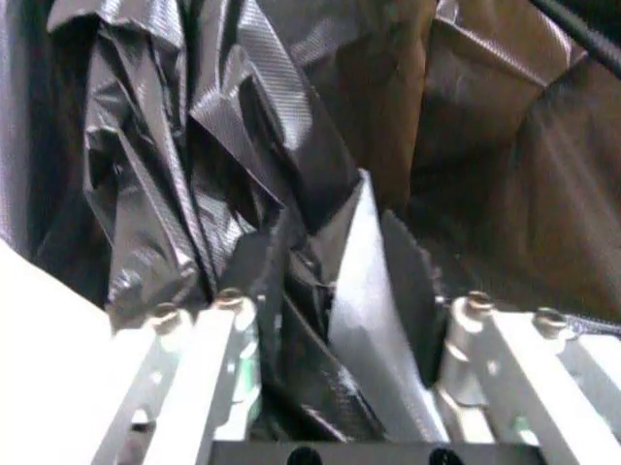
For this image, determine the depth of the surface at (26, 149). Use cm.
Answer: 13.1 centimetres.
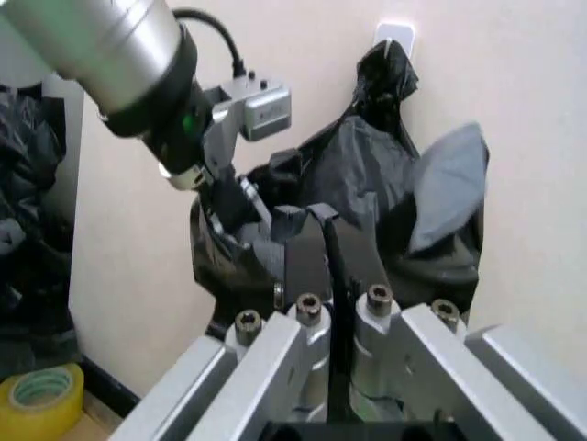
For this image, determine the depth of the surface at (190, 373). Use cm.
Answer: 6.7 centimetres.
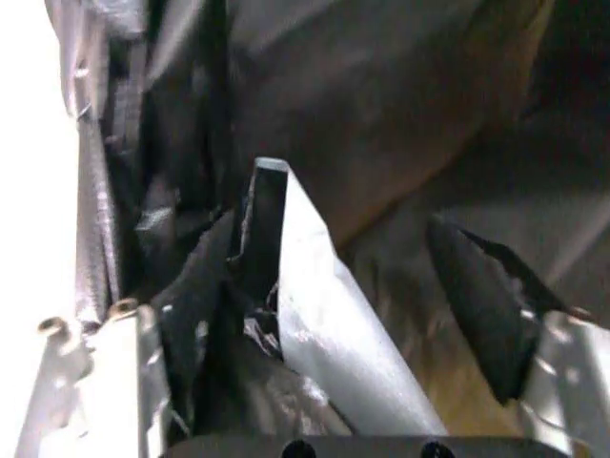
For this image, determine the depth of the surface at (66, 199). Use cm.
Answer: 20.7 centimetres.
